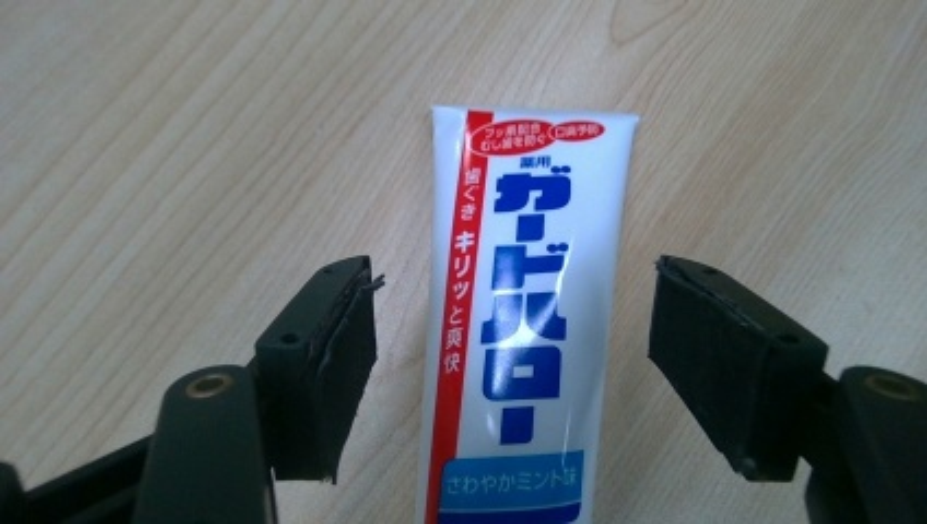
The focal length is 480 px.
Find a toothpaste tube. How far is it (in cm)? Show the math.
Pixel: (530, 164)
Opposite edges: (431, 314), (608, 322)
Size in the image = sqrt((608 - 431)^2 + (322 - 314)^2) = 177 px
Real size: about 4.5 cm
Distance = focal length * real size / size in the image = 480 * 4.5 / 177 = 12.2 cm
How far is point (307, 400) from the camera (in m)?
0.07
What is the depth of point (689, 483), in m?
0.13
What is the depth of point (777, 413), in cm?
7.0
